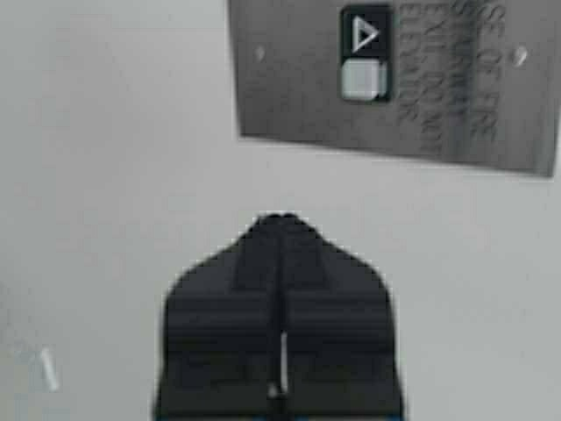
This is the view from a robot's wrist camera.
The surface at <373, 394> lies at roughly 7.8 in from the camera.
The straight-line distance between the surface at <373, 394> and the surface at <337, 325> is 1.1 in.
The camera's distance to the surface at <362, 335> comes out to 8.2 in.
The camera sees the surface at <337, 325> at a depth of 7.9 in.
